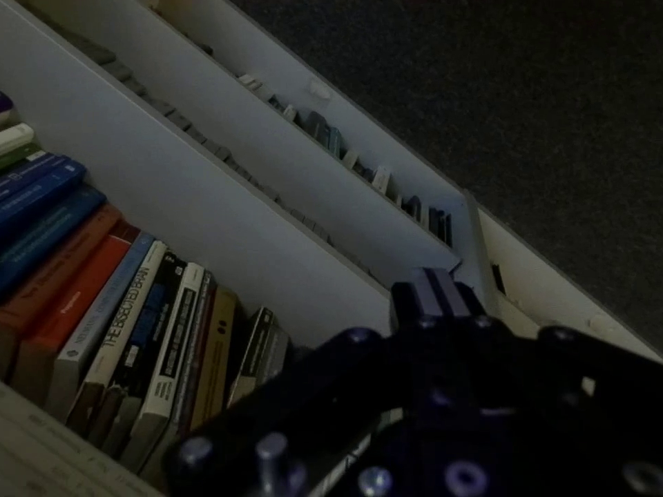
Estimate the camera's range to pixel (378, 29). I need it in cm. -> about 120.9 cm
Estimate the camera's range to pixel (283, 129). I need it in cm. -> about 88.1 cm
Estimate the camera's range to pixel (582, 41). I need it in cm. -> about 112.1 cm
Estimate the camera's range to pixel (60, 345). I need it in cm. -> about 44.5 cm
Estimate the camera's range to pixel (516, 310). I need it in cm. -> about 89.9 cm
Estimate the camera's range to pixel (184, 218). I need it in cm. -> about 61.2 cm
